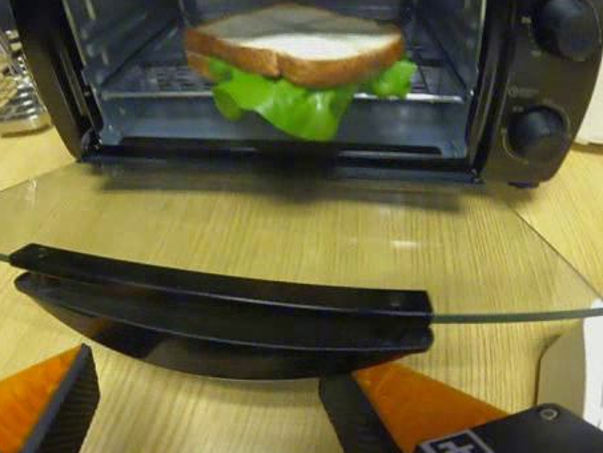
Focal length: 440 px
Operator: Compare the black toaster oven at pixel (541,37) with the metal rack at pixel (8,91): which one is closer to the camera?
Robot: black toaster oven
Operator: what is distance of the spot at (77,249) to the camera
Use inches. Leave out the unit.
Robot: 9.4
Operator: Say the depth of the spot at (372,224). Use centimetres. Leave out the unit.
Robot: 24.7
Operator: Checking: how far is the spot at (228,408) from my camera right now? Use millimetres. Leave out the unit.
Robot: 173
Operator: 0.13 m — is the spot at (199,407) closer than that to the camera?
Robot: no
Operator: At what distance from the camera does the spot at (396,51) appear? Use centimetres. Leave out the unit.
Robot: 20.3
